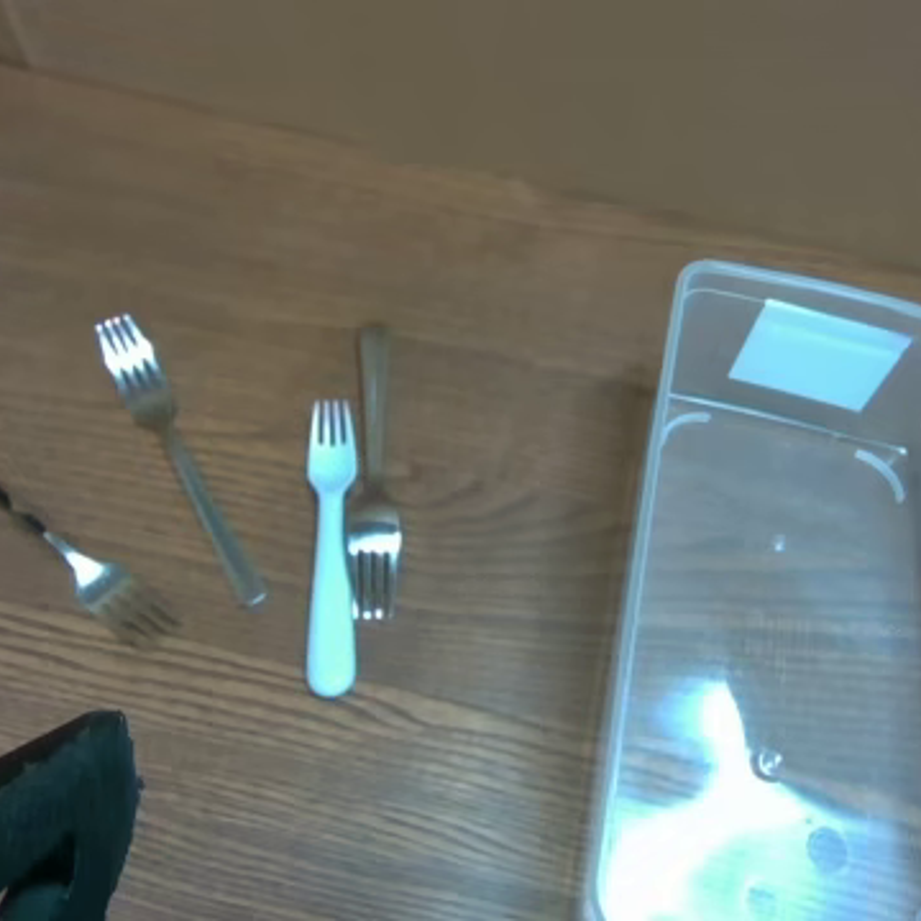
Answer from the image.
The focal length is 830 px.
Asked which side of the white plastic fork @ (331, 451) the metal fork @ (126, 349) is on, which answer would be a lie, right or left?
right
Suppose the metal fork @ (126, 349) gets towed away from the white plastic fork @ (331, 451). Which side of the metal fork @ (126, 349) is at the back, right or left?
right
